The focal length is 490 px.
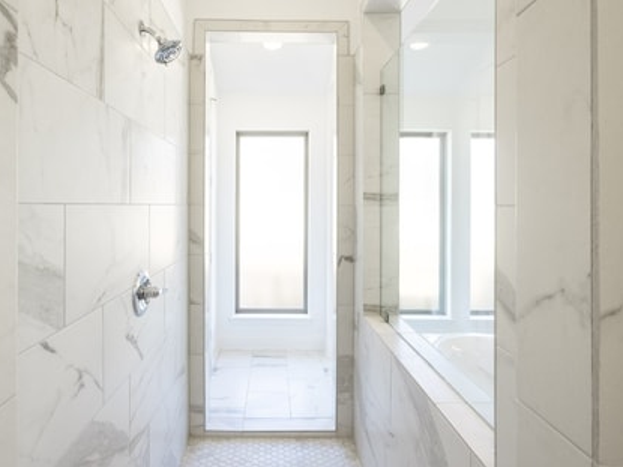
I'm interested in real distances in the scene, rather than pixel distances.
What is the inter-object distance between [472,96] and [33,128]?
1.40 metres

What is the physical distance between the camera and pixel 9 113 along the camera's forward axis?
0.66 m

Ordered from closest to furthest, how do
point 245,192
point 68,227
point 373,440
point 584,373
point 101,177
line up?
point 584,373 < point 68,227 < point 101,177 < point 373,440 < point 245,192

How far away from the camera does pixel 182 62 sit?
7.15 ft

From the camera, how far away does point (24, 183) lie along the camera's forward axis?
2.56 ft

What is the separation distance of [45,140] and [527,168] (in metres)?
0.81

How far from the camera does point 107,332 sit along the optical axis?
1188 millimetres

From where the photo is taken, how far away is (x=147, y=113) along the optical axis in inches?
61.1

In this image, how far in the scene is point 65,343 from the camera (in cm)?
95

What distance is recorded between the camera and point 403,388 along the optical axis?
1459mm

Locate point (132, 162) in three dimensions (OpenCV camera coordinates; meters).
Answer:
(-0.53, -0.21, 1.38)

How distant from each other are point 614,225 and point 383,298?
1.65 metres

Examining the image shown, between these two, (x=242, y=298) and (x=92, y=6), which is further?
(x=242, y=298)

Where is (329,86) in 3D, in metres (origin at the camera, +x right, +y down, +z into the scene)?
(0.13, -1.13, 3.74)

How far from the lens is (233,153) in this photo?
3957 millimetres

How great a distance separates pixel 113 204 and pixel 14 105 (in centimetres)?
57

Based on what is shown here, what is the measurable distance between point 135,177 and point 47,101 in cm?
56

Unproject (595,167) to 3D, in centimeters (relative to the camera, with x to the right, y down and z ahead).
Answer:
(31, -7, 56)

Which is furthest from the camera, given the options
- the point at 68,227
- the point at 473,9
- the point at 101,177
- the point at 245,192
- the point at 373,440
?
the point at 245,192

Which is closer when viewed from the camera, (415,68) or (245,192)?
(415,68)

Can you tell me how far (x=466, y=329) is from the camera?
5.55ft

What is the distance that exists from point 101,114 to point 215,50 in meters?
2.45

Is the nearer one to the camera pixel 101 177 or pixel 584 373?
pixel 584 373
